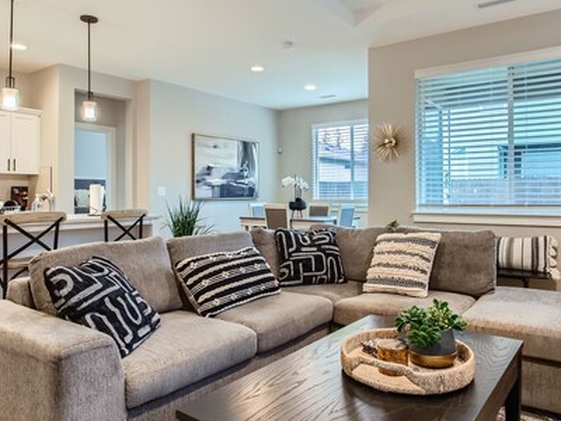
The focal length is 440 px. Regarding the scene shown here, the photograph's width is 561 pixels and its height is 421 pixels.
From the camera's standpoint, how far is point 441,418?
1.29 meters

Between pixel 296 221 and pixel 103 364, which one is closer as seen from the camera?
pixel 103 364

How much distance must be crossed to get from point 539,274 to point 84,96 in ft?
20.0

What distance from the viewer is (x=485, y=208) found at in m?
4.25

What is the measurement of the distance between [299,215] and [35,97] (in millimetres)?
3846

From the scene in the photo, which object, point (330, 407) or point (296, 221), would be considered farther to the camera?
point (296, 221)

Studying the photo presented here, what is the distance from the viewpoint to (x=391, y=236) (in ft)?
10.7

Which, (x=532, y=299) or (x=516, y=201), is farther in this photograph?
(x=516, y=201)

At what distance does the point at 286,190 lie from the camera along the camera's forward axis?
838 centimetres

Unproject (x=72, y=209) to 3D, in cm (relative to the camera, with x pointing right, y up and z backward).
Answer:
(-263, 2, -581)

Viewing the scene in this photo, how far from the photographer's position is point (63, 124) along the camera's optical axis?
5.72 meters

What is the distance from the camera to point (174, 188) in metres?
6.59

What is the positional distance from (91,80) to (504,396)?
601 centimetres

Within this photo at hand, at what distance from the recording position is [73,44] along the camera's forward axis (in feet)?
16.0

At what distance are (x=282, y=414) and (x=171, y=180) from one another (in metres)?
5.55

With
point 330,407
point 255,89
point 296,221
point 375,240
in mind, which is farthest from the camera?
point 255,89

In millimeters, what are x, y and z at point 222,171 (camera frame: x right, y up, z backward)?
(-934, 640, -7273)

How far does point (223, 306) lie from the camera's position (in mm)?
2560

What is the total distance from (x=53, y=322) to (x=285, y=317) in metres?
1.15

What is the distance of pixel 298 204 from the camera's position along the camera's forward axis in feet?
17.6

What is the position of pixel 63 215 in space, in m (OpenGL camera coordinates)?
(-1.58, -0.03, -3.35)

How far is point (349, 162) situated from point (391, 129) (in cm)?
307

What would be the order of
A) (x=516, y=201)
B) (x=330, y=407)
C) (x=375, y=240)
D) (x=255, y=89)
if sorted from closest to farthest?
(x=330, y=407), (x=375, y=240), (x=516, y=201), (x=255, y=89)
